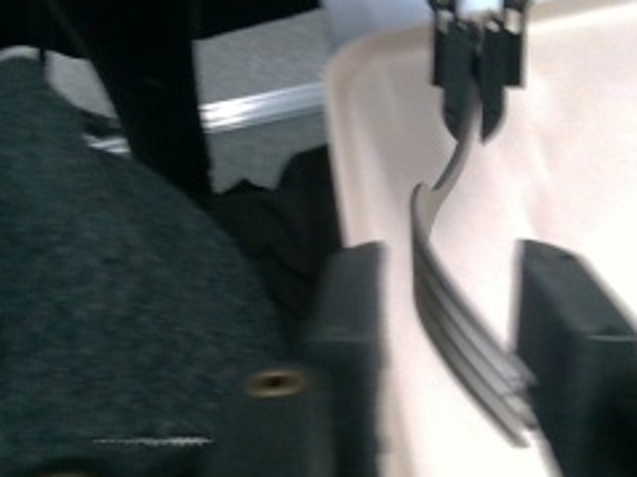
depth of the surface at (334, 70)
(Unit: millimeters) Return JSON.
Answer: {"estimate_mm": 310}
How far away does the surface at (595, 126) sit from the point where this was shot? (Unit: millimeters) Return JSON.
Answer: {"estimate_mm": 254}
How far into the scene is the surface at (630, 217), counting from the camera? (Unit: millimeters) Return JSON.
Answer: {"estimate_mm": 221}
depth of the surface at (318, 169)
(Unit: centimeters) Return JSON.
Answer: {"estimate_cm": 39.2}
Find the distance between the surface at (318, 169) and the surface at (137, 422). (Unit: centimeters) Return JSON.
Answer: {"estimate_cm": 24.5}
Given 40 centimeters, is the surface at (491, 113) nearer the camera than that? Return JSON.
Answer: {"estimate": true}
